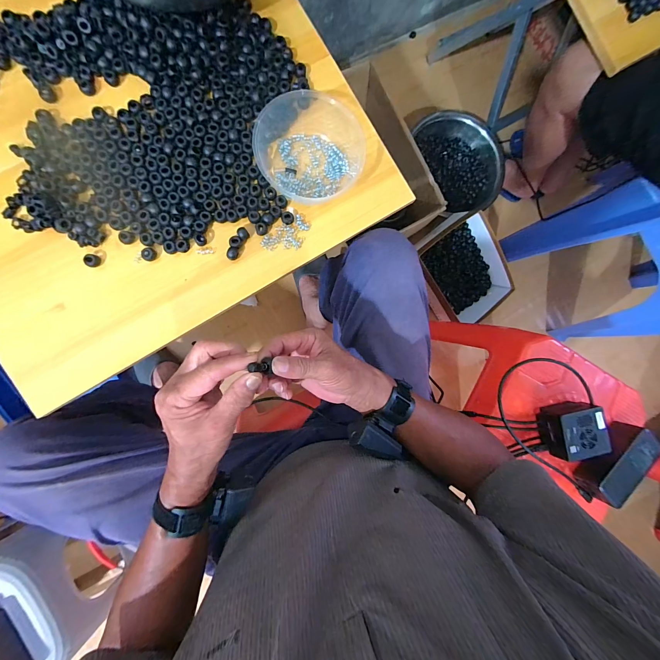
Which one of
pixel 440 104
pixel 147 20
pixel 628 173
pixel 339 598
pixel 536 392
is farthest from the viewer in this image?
pixel 440 104

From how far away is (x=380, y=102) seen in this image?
0.750 metres

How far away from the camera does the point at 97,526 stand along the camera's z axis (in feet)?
1.255

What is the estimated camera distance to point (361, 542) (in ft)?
0.857

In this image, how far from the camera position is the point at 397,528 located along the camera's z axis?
10.45 inches

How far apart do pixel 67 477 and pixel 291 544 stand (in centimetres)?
31.5

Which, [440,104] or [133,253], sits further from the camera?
[440,104]

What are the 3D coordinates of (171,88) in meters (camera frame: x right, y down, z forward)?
(-0.208, -0.316, 0.388)

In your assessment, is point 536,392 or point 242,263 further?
point 536,392

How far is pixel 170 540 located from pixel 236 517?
0.070 meters

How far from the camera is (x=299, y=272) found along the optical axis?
844mm

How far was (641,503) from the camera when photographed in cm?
101.8

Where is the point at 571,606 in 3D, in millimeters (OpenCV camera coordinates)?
(155, 178, 190)

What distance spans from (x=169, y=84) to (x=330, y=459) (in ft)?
1.735

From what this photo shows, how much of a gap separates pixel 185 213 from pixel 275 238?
119mm

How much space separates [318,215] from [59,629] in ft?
2.853

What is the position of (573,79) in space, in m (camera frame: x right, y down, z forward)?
(0.465, -0.479, 0.566)

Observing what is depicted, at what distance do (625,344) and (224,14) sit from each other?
1.307 metres

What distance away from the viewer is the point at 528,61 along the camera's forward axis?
0.926 m

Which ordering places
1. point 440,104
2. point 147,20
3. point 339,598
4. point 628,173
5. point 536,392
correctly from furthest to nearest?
point 440,104 > point 628,173 > point 536,392 > point 147,20 > point 339,598

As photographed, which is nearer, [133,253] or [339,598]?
[339,598]

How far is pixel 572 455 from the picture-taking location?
442 millimetres

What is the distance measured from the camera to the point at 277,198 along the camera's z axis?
1.341ft
